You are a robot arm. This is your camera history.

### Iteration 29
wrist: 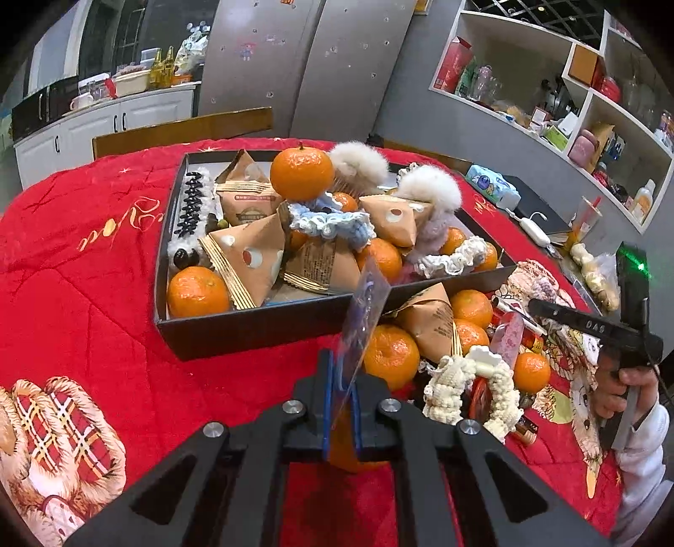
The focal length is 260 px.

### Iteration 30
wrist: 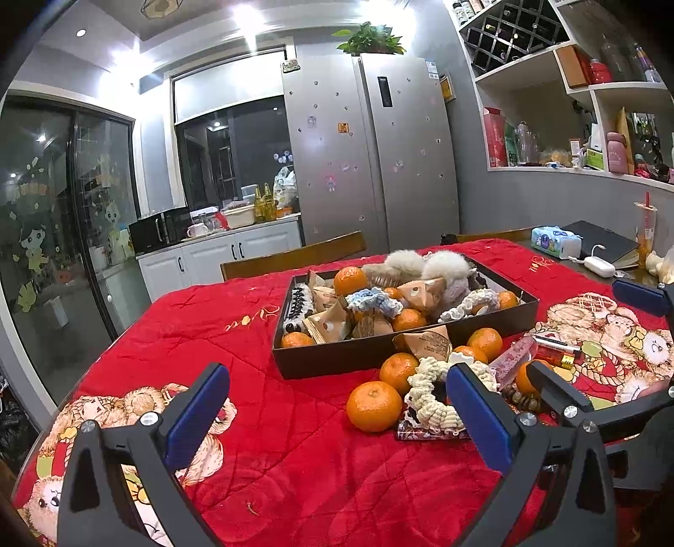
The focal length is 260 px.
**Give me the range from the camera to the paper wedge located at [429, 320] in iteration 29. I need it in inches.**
5.2 inches.

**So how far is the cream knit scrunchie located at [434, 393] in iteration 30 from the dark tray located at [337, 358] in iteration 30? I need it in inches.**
4.1 inches.

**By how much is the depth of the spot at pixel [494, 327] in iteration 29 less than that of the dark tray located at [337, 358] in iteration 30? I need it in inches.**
1.8 inches.

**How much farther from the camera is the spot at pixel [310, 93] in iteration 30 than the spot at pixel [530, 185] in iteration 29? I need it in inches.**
15.0 inches.

